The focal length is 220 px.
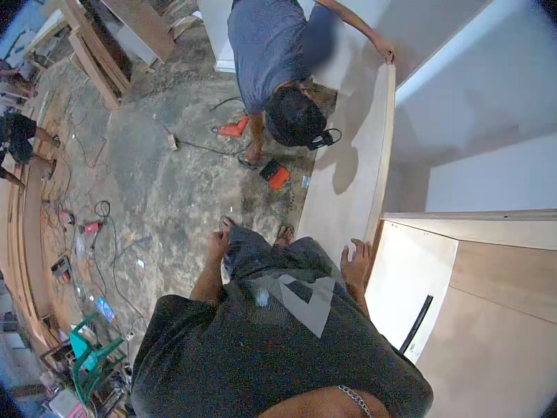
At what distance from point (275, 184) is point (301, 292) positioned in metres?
1.120

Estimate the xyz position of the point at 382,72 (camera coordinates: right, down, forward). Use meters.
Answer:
(0.423, -0.562, 0.673)

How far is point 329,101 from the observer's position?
1427mm

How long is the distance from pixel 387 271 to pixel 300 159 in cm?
97.5

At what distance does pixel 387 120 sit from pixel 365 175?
213 mm

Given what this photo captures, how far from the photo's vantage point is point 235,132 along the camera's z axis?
4.645 feet

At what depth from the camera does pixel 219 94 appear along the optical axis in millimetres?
1427

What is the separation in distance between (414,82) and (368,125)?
0.273m

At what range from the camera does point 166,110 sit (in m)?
1.399

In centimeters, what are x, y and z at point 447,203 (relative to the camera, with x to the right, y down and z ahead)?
(113.1, -4.2, 110.3)

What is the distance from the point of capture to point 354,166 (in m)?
0.825

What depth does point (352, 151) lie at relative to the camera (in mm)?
871

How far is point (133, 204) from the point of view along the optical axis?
4.556 ft

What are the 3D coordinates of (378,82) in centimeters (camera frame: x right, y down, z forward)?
(40.6, -51.8, 69.3)

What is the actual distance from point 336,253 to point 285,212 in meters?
0.715

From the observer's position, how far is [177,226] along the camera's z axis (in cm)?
139.4

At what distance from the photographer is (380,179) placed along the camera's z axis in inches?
24.20
